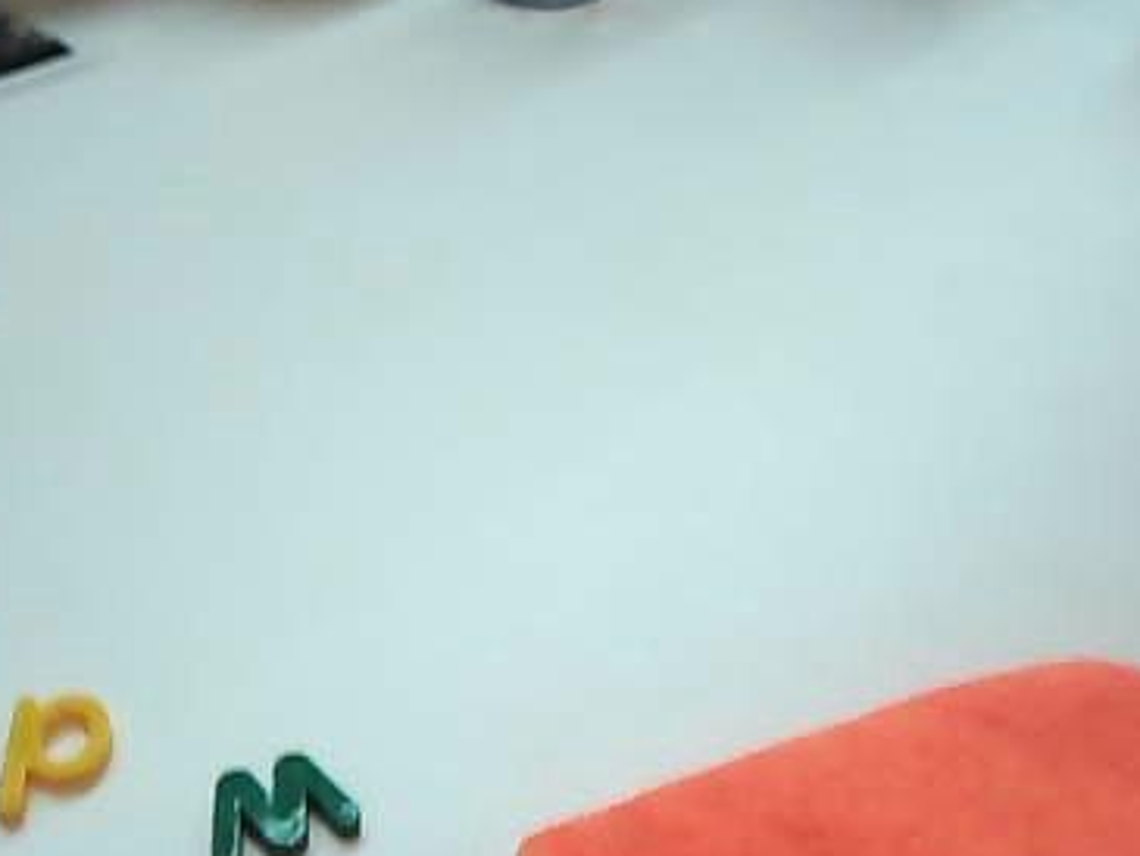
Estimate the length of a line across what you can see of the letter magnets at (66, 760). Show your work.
Physical span ≈ 2.3 cm
Endpoints: (4, 760), (110, 760)
Span in the image = 110 − 4 = 106 px
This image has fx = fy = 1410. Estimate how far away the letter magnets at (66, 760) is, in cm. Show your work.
Distance = focal length × physical span / span in the image = 1410 × 2.3 / 106 = 30.6 cm
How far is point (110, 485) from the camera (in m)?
0.39
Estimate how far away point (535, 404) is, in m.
0.42
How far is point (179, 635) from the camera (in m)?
0.34
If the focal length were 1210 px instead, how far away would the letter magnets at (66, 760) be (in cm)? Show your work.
Distance = focal length × physical span / span in the image = 1210 × 2.3 / 106 = 26.3 cm
